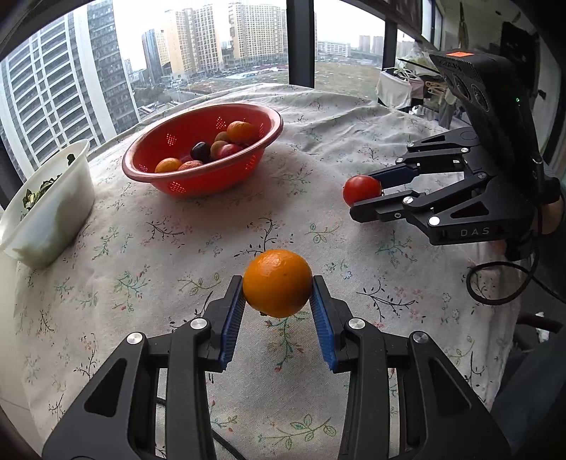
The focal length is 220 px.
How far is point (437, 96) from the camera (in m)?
1.316
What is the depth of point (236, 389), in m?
0.125
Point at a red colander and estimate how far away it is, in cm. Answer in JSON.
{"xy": [173, 138], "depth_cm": 32.1}
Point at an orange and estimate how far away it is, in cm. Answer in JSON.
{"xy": [278, 278], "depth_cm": 10.9}
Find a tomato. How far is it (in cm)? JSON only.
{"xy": [358, 187], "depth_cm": 18.8}
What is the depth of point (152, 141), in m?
0.288
